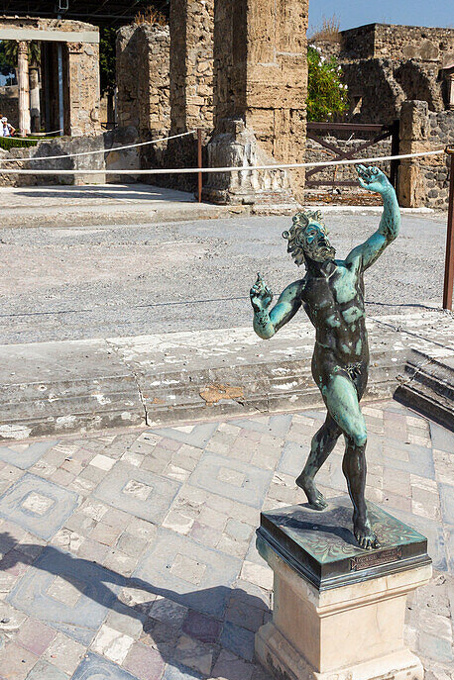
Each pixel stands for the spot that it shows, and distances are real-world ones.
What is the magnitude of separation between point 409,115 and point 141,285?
8.07 meters

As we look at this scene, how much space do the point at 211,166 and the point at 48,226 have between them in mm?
3416

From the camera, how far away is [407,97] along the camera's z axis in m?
20.0

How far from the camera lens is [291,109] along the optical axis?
11.3 meters

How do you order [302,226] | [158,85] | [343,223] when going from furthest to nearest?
[158,85] → [343,223] → [302,226]

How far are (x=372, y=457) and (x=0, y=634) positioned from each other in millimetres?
1816

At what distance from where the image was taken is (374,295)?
5996mm

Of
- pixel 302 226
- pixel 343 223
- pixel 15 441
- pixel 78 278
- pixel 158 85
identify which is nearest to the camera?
pixel 302 226

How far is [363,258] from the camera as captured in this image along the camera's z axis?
6.87ft

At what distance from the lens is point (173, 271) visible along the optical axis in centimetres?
687

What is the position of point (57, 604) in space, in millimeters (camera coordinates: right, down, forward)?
(-547, 854, 2441)

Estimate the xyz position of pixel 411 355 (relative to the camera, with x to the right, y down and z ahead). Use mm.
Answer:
(1098, 91, 4364)

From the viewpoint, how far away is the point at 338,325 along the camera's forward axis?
2034 mm

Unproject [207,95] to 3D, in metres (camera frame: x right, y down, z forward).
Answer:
(-0.37, -4.63, 13.69)

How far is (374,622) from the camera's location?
2070 mm

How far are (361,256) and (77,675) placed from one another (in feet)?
4.73

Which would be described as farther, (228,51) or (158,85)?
(158,85)

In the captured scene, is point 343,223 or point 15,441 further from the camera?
point 343,223

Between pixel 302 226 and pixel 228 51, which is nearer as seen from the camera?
pixel 302 226

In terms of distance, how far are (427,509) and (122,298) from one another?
3.40 metres

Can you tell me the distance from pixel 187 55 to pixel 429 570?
12.9 m

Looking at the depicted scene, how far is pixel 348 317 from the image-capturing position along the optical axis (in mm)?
2036

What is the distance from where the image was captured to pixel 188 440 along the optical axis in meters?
3.59
